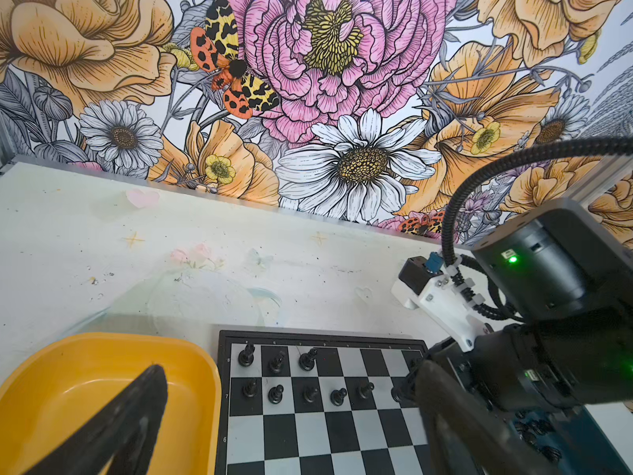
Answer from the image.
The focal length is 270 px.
Prompt: how far away is the yellow tray @ (67, 383) from the spot at (599, 121)
Roughly is fine. Write numbers in words.
Response: Ninety-seven centimetres.

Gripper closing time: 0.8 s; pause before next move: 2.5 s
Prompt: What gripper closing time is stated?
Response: 0.8 s

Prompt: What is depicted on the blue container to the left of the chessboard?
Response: The container to the left of the chessboard is yellow, not blue.

Prompt: Depth to the yellow tray @ (67, 383), please. Roughly is fine. Write numbers in words.
Response: Twenty-four centimetres.

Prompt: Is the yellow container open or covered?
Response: Open, with no cover.

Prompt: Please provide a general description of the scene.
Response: A white, paint-marked work surface holds a chequered board with dark chess pieces and a yellow container beside it. A black and white robotic arm with a thick ribbed cable reaches in from the right. Behind the surface is a colourful mural of large flowers, and dark gripper fingers appear in the foreground.

